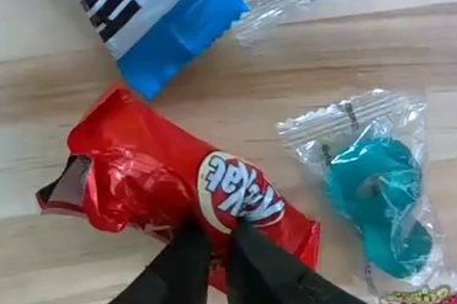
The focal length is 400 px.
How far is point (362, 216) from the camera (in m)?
0.113
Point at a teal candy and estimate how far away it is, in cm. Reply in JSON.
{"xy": [375, 179], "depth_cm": 10.8}
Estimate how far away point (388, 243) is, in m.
0.114
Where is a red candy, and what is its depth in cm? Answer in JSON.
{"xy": [147, 177], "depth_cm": 9.4}
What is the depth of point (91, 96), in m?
0.104
